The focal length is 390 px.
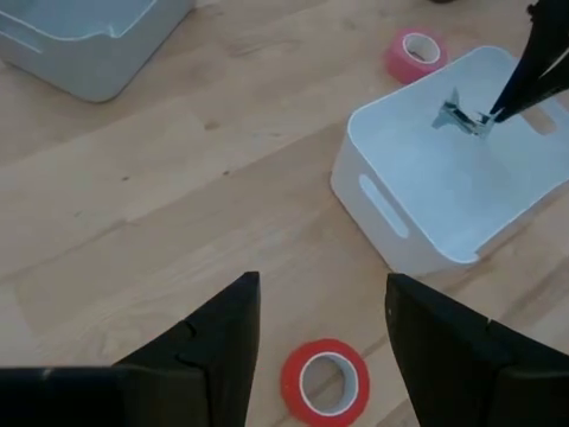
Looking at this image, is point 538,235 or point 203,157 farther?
point 538,235

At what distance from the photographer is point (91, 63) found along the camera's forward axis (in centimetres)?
30.2

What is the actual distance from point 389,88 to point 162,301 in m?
0.31

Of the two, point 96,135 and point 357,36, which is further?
point 357,36

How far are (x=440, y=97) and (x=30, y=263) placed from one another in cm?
37.9

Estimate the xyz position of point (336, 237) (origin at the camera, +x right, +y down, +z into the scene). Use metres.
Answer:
(0.045, 0.021, 0.337)

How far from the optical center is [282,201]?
0.34 m

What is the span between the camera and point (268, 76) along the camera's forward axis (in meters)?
0.39

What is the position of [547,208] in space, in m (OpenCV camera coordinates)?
(0.268, -0.006, 0.389)

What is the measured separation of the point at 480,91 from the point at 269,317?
0.30 metres

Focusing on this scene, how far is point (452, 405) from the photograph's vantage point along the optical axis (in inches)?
2.79

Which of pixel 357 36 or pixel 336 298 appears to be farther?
pixel 357 36

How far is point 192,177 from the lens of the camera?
1.100 feet

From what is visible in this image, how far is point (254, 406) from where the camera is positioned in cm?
27.5

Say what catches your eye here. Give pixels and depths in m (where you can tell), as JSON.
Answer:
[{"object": "red tape roll", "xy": [325, 382], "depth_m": 0.289}, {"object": "pink tape roll", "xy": [414, 50], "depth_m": 0.427}, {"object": "toy airplane", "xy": [466, 115]}]

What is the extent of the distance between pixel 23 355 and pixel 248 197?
0.660 feet

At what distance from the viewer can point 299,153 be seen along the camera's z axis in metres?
0.36

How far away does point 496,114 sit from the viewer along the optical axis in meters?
0.30
